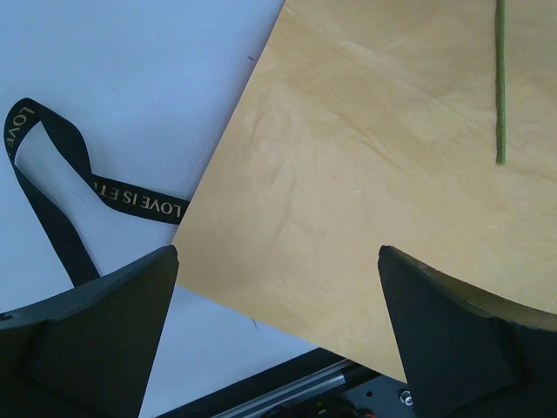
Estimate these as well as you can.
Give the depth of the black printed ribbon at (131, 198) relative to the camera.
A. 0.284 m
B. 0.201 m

A.

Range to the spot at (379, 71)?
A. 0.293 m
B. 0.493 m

A.

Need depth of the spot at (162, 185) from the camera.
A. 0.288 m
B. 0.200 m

A.

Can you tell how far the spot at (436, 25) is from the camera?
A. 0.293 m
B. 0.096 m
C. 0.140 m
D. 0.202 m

A.

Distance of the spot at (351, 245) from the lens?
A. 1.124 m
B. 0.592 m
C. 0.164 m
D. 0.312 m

D.

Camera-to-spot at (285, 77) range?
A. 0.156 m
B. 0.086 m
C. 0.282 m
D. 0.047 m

C.

